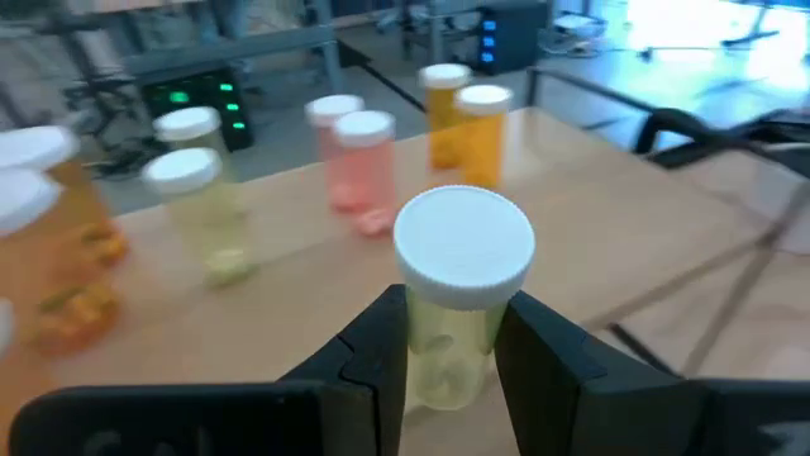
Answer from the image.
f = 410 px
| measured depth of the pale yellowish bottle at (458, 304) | 8 centimeters |
